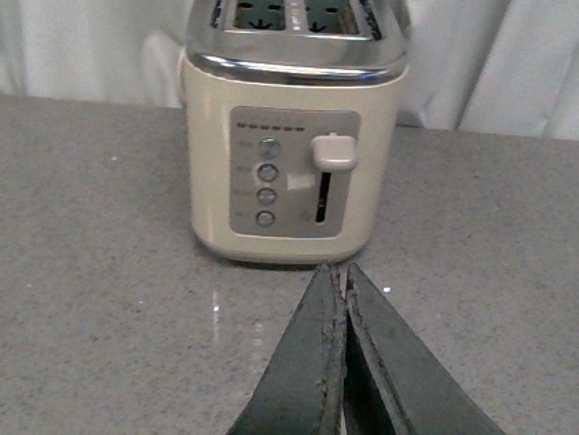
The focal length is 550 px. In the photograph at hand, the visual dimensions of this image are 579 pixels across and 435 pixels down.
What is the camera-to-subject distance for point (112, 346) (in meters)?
0.387

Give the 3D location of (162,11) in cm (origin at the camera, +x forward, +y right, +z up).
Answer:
(59.2, -14.0, 22.8)

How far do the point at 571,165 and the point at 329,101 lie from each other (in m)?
0.399

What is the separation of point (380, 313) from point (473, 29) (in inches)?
22.24

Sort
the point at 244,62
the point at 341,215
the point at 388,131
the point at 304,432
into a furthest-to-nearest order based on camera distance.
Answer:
the point at 341,215
the point at 388,131
the point at 244,62
the point at 304,432

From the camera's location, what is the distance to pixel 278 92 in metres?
0.338

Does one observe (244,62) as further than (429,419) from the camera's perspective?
Yes

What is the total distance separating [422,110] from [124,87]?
353 millimetres

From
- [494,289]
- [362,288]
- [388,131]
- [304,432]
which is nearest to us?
[304,432]

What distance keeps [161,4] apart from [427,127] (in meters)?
0.336

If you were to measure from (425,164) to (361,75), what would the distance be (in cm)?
27.9

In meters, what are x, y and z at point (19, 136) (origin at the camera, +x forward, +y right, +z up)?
(0.584, -0.293, 0.087)

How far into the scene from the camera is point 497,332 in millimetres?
423

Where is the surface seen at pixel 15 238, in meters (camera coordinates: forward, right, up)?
(0.463, -0.233, -0.018)

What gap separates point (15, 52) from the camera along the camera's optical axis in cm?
62.7

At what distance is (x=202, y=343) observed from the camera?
1.294ft

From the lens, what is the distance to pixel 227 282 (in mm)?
440

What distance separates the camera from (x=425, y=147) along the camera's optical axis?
62.2 centimetres

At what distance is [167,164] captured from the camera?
558 mm

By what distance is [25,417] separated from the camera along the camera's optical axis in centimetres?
34.3

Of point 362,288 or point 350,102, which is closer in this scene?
point 362,288

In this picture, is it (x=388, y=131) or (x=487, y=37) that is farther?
(x=487, y=37)

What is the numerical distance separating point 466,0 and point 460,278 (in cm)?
28.8
